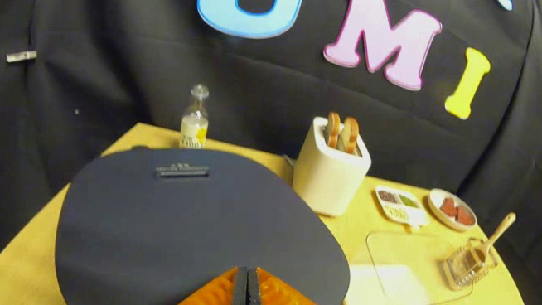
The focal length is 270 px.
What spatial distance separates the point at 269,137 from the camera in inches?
32.56

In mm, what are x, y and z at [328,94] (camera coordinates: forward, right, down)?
(777, 177, -199)

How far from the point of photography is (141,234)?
0.16 m

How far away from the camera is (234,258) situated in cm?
16.4

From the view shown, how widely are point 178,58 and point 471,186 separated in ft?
4.52

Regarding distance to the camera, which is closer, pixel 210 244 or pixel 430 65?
pixel 210 244

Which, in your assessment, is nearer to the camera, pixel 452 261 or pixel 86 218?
pixel 86 218

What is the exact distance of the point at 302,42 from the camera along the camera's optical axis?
0.70 meters

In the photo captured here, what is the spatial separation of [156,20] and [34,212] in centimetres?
85.6

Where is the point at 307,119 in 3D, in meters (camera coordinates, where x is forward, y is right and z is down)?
(0.808, 0.112, -0.115)

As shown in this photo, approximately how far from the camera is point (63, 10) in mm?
522

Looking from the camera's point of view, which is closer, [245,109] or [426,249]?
[426,249]

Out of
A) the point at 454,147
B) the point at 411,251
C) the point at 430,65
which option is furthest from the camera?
the point at 454,147

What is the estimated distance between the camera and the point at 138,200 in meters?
0.19

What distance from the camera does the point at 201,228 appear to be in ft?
0.59

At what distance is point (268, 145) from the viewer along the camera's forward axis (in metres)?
0.84

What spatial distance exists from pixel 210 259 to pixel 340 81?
2.391ft

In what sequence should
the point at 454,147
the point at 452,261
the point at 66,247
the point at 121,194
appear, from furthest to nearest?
the point at 454,147 → the point at 452,261 → the point at 121,194 → the point at 66,247

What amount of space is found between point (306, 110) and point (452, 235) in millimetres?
621

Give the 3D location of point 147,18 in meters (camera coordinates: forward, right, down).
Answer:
(0.618, -0.350, -0.449)

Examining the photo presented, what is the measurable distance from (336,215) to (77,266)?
53.0 cm

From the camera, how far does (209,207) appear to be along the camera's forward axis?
0.20 metres

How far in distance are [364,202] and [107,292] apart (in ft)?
2.14
